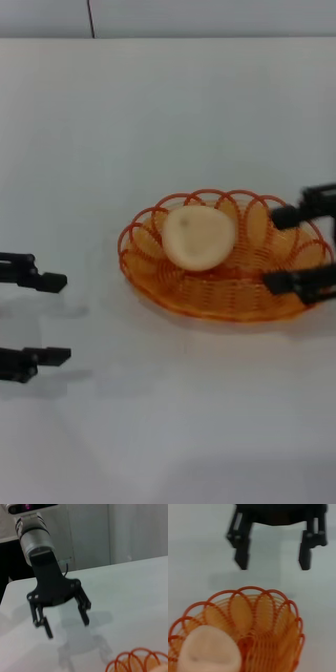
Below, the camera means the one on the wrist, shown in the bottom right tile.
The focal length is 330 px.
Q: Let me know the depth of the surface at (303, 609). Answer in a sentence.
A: The distance between the lens and the surface at (303, 609) is 16.8 inches.
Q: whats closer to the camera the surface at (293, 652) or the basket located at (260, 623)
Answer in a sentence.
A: From the camera's viewpoint, the closer of the surface at (293, 652) and the basket located at (260, 623) is the surface at (293, 652).
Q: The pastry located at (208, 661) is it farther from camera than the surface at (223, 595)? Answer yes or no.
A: No
